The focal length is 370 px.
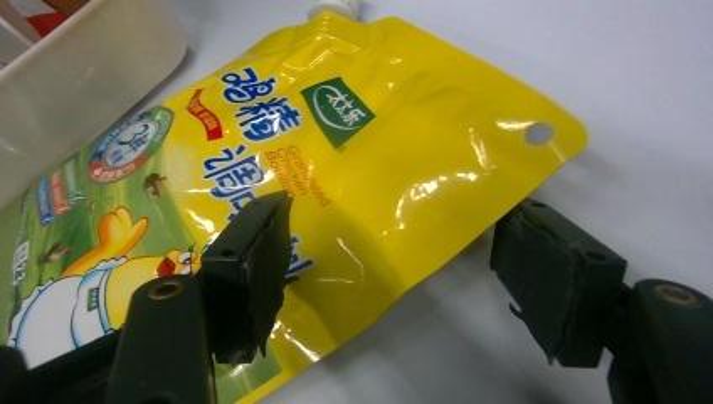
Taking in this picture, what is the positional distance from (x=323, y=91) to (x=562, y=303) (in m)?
0.112

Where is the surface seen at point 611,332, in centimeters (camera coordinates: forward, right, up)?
(6.5, 4.5, -2.3)

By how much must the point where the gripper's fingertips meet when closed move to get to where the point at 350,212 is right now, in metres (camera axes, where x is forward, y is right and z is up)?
(0.003, -0.010, 0.003)

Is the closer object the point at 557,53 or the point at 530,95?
the point at 530,95

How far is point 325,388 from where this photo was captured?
10.5 centimetres

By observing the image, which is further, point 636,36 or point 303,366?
point 636,36

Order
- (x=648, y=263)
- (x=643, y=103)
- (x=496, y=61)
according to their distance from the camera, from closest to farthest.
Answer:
1. (x=648, y=263)
2. (x=643, y=103)
3. (x=496, y=61)

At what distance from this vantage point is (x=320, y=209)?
120 mm

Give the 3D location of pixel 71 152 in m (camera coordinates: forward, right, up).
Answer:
(0.176, -0.138, 0.024)

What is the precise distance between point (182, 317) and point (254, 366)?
0.050 m

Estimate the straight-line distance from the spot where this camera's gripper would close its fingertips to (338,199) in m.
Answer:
0.018

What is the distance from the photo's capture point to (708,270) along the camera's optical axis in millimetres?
93

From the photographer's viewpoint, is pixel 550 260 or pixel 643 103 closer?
pixel 550 260

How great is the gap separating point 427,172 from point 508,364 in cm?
5.6

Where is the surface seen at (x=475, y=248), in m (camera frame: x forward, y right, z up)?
(0.112, 0.037, -0.014)

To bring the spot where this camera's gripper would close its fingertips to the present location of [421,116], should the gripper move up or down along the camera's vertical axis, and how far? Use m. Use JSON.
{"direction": "up", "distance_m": 0.034}

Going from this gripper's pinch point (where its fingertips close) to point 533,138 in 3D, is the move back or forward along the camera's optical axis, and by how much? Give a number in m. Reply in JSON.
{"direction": "back", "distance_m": 0.018}

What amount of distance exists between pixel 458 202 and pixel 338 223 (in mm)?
37

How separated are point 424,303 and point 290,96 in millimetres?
94

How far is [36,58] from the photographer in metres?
0.146

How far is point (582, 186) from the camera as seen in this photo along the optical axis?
0.368 ft

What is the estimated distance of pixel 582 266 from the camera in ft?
0.207

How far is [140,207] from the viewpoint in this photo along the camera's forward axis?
12.8 cm

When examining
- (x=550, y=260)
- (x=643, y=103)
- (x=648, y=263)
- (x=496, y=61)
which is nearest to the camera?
(x=550, y=260)

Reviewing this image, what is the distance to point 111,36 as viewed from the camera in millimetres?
161

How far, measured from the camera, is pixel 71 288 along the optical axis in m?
0.121

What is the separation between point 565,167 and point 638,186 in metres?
0.020
